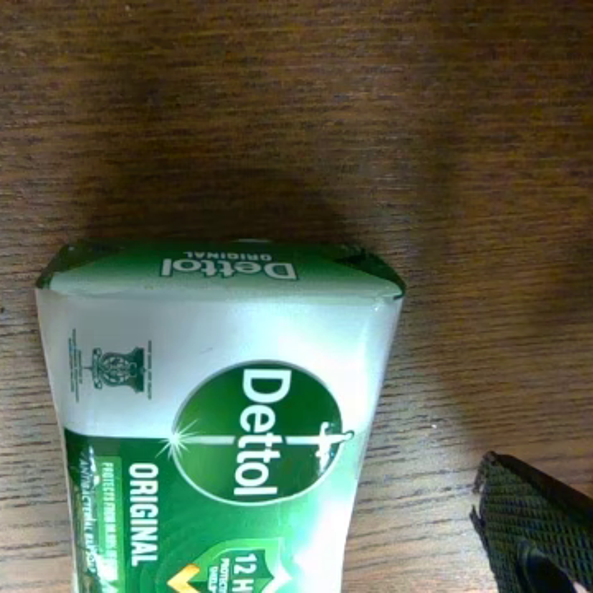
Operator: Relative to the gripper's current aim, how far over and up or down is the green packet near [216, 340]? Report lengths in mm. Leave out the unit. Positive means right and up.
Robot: -1, 32
